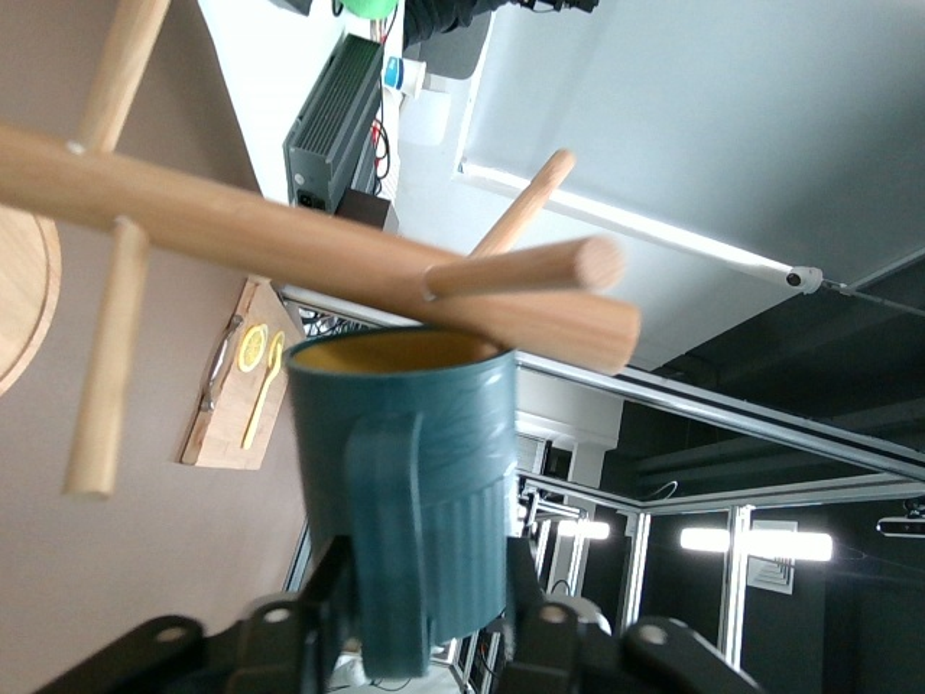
> The cup at x=402, y=411: how long (m)? Return JSON.
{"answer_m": 0.106}
> What's the minimum gripper opening that fits around the cup at x=402, y=411 (m)? Return JSON.
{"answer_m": 0.062}
> Compare the cup at x=402, y=411 with the wooden stick at x=525, y=208: which one is closer to the camera? Return JSON.
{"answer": "cup"}
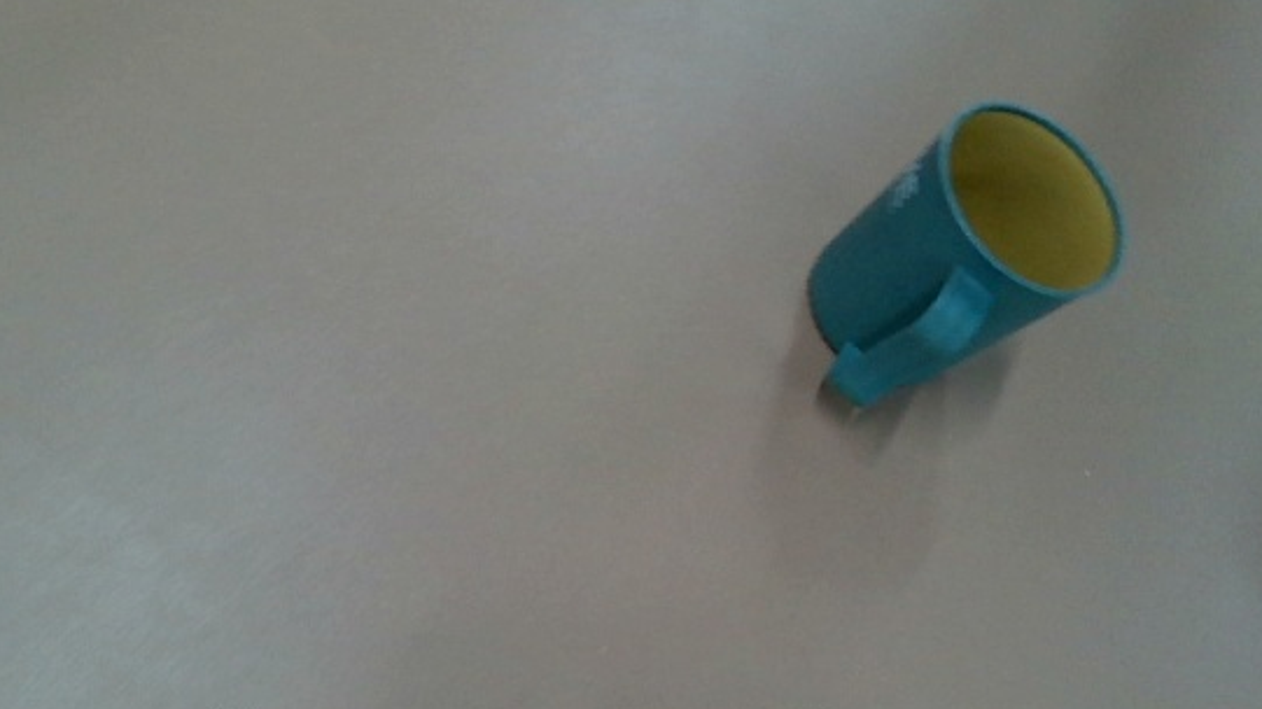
> What's the minimum gripper opening that fits around the small dark teal cup (m)? Return JSON.
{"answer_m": 0.072}
> Compare the handle with the small dark teal cup: which one is closer to the camera? Return JSON.
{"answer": "handle"}
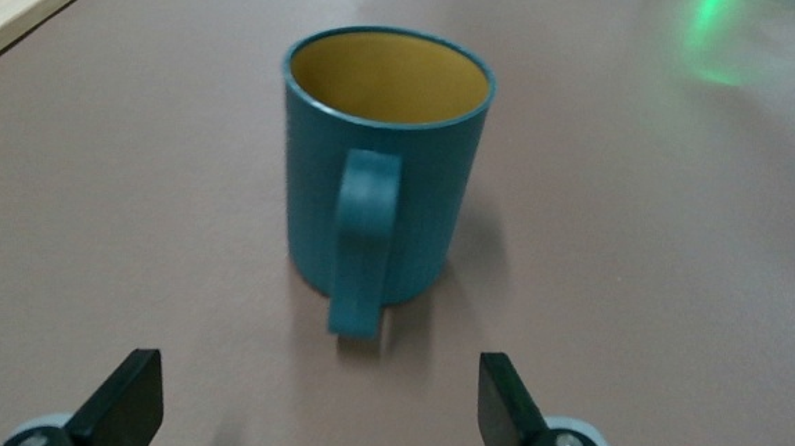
> What's the minimum gripper opening that fits around the handle at x=371, y=176 (m)? Return JSON.
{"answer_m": 0.016}
> Compare the small dark teal cup with the handle at x=371, y=176: which one is closer to the camera? Return JSON.
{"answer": "handle"}
